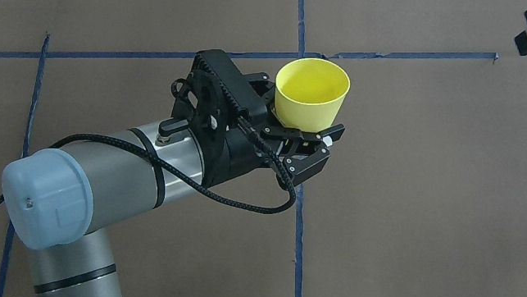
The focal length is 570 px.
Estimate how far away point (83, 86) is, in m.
0.876
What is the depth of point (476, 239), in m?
0.797
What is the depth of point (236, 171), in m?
0.551
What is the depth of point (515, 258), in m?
0.790
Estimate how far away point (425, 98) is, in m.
0.871
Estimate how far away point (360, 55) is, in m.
0.898
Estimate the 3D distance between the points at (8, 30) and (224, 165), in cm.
58.1
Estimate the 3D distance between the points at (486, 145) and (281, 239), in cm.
33.2
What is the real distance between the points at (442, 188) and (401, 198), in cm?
6.2
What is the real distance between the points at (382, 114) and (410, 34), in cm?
14.7
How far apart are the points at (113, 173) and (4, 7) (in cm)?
61.7
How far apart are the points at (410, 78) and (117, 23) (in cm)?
47.2
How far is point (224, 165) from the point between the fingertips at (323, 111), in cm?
16.1
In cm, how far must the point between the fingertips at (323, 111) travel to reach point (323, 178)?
19.8
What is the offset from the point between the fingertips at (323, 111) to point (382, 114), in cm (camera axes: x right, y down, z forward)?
9.2, 0.0, 21.0
